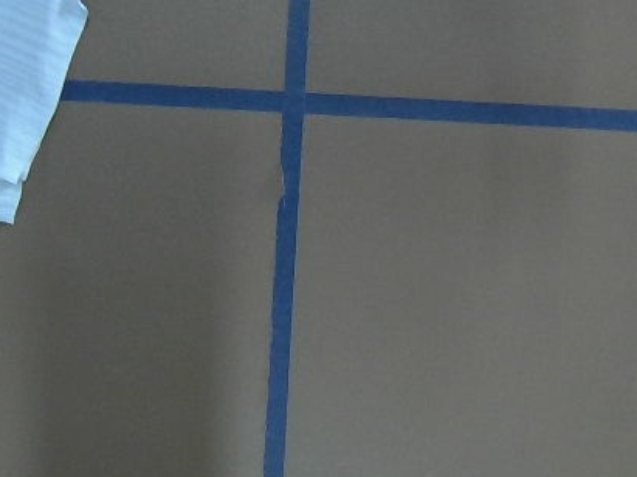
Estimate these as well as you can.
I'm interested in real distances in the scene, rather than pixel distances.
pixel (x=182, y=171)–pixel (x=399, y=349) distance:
0.14 meters
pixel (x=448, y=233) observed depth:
0.35 meters
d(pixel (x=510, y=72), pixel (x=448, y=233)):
0.08 meters
